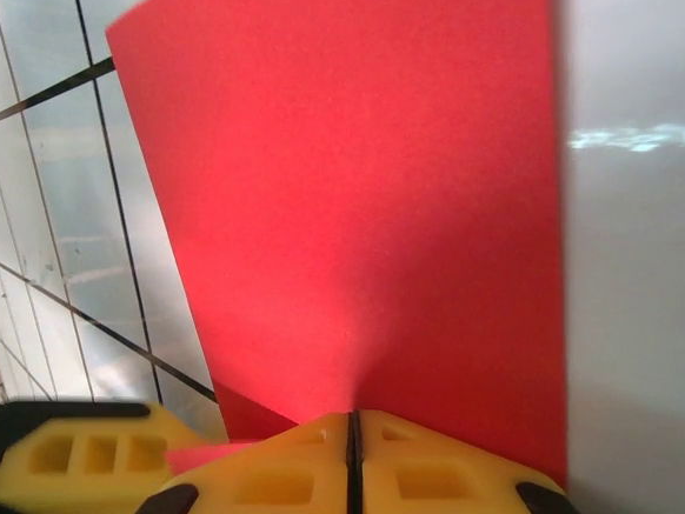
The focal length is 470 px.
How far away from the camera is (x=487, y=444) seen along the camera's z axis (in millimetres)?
73

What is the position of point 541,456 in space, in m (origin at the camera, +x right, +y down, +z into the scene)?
(0.029, 0.029, 0.067)

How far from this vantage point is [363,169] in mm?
76

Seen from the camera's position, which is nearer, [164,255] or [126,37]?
[126,37]

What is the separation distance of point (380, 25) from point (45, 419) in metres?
0.133

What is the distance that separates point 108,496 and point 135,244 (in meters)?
0.077

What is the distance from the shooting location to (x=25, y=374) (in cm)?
42.4

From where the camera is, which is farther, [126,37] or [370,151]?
[126,37]

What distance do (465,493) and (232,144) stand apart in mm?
78

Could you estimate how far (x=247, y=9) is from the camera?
0.275 ft

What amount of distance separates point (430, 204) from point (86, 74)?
0.453 feet

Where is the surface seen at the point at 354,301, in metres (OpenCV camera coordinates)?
(0.002, 0.008, 0.085)

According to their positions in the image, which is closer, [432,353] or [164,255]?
[432,353]

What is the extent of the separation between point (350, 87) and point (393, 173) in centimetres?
1.5

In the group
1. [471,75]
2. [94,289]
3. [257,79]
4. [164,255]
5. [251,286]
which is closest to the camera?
[471,75]

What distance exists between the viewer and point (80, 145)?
172 mm

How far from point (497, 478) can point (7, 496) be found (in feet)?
0.382

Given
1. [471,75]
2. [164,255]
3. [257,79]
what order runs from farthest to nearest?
[164,255] → [257,79] → [471,75]

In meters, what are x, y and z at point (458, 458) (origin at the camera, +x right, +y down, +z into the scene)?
(0.017, 0.030, 0.069)

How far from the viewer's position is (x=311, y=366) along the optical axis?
0.100 metres

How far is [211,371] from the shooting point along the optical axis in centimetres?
13.5

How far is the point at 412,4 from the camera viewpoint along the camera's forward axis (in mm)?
62

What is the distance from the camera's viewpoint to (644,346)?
5.4cm
